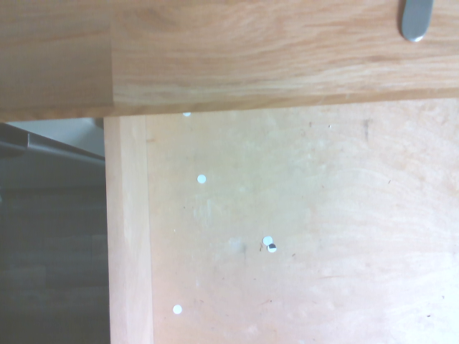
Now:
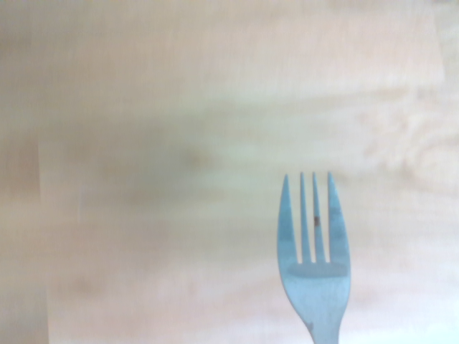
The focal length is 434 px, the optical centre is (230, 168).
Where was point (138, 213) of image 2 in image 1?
out of view
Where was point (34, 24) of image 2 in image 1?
out of view
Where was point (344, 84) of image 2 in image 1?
out of view
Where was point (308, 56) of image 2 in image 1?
out of view
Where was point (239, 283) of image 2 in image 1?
[336, 9]
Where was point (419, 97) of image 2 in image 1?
out of view
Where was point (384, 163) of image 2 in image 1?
out of view
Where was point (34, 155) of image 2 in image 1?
out of view
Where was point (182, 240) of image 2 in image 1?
out of view
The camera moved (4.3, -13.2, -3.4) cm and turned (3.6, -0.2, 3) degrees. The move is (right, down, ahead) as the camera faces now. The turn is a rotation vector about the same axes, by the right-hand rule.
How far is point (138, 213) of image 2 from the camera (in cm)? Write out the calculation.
Same point in image 1: out of view, so can't triangulate
Depth ≈ 25.6 cm
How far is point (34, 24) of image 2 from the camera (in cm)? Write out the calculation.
Same point in image 1: out of view, so can't triangulate
Depth ≈ 26.9 cm
